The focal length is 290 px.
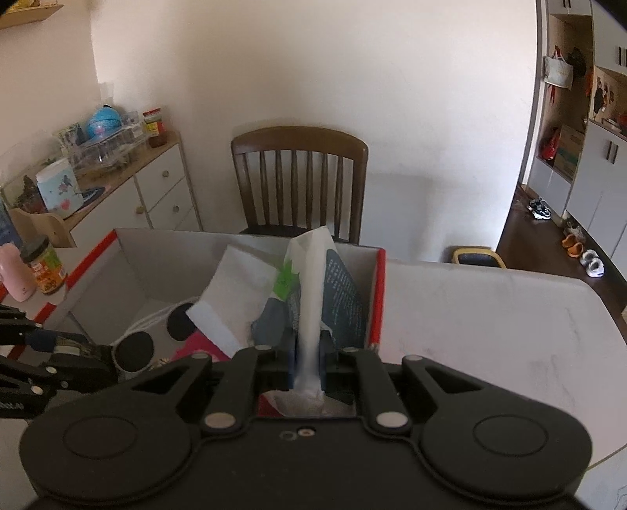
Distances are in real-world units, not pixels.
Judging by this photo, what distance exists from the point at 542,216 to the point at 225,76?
241.6 centimetres

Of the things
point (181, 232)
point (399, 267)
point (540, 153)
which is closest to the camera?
point (181, 232)

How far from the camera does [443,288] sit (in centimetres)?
32.1

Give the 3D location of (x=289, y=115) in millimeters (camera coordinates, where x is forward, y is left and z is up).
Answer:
(855, 62, 494)

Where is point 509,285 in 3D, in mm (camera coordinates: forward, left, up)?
(316, -263, -23)

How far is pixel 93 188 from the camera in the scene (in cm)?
57.9

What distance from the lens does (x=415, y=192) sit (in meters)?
0.99

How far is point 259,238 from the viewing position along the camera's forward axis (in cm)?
23.2

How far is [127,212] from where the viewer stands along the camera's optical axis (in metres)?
0.67

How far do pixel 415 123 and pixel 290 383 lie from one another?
0.96m

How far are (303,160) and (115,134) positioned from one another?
0.58m

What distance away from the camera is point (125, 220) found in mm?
665

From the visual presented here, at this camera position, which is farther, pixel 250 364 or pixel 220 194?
pixel 220 194

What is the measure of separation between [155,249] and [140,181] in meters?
0.60

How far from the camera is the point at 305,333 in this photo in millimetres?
121

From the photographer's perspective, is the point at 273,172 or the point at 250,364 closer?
the point at 250,364

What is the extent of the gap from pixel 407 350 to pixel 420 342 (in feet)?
0.06

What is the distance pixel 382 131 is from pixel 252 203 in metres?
0.51

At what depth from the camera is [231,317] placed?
0.18 m

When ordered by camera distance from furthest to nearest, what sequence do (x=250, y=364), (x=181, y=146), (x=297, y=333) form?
(x=181, y=146) → (x=297, y=333) → (x=250, y=364)

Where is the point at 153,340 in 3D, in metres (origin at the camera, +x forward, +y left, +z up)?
(0.243, 0.147, -0.068)

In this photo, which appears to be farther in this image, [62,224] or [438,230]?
[438,230]

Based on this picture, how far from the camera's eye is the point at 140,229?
0.833 ft
